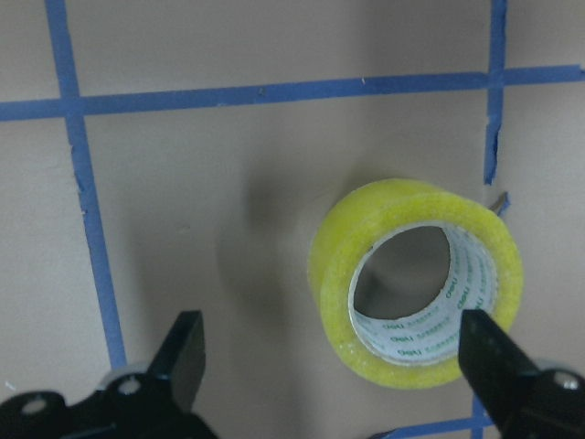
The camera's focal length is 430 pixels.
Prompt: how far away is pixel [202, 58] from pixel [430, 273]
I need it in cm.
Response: 18.7cm.

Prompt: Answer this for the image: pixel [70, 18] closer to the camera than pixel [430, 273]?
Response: Yes.

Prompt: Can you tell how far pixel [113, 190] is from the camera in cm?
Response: 23.6cm.

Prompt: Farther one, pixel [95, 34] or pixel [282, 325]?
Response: Pixel [282, 325].

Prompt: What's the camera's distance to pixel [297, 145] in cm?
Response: 24.2cm.

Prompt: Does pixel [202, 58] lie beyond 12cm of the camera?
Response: Yes.

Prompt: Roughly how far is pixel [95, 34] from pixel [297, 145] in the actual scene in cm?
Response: 11.8cm.

